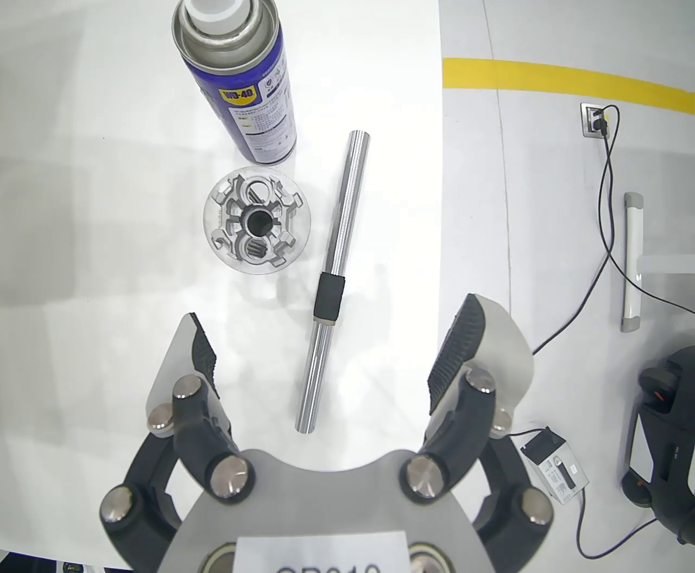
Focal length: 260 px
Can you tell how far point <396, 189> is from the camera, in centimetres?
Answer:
Approximately 20.1 cm.
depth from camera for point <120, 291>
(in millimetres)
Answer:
Approximately 197 mm.
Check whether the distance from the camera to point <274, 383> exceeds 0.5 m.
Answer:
No.
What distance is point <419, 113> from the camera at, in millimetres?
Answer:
Approximately 196 mm.
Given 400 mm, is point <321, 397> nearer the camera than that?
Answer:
Yes.
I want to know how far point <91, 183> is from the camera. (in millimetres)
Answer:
Approximately 186 mm.
